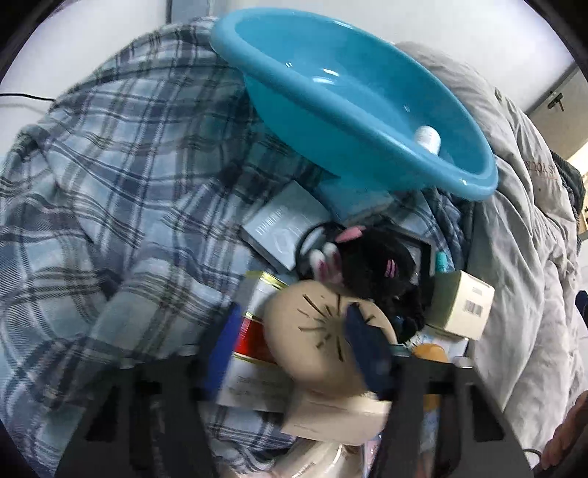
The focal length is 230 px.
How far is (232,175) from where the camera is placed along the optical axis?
18.2 centimetres

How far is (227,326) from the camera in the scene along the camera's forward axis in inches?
3.52

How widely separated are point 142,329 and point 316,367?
83 millimetres

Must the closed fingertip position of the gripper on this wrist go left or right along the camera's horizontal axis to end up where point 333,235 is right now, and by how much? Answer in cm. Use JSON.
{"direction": "right", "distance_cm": 3.2}

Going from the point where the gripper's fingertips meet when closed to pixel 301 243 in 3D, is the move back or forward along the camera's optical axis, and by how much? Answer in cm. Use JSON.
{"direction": "forward", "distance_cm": 3.7}

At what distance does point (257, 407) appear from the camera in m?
0.112

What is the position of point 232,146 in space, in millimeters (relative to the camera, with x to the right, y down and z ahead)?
(-57, -96, 192)

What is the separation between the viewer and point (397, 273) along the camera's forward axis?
0.130m

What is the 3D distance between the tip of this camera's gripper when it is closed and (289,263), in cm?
4.0

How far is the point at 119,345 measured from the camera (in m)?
0.068

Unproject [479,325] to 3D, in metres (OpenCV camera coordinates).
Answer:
(0.163, 0.068, 0.139)

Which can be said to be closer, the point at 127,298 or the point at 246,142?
the point at 127,298

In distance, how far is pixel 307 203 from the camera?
18.2 cm

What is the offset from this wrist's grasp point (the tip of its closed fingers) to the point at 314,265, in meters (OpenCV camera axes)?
(0.015, -0.022, 0.029)

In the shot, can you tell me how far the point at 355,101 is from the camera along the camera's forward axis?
27.2 centimetres

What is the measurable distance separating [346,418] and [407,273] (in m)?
0.095

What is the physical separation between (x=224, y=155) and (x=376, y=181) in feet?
0.455

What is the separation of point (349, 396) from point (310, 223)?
0.413ft

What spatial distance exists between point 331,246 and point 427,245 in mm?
116

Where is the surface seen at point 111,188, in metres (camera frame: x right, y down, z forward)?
(-0.143, -0.047, 0.131)

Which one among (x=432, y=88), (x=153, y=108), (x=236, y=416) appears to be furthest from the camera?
(x=432, y=88)

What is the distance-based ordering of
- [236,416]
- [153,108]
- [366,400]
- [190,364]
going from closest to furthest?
1. [190,364]
2. [366,400]
3. [236,416]
4. [153,108]

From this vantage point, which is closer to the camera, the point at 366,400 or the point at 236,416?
the point at 366,400

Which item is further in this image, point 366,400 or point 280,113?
point 280,113

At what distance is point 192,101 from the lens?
19.5 centimetres

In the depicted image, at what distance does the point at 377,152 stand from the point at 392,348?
9.2 cm

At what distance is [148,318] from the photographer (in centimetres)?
8.6
